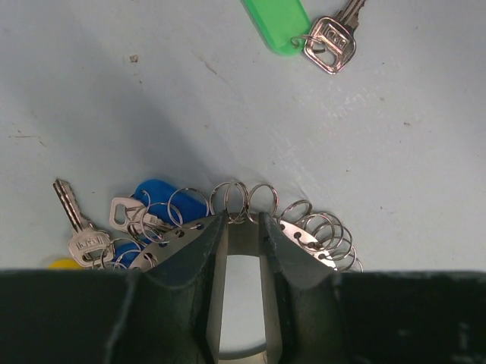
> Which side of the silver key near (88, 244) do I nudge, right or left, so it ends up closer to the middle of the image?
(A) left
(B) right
A
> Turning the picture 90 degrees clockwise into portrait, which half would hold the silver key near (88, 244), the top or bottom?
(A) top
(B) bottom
A
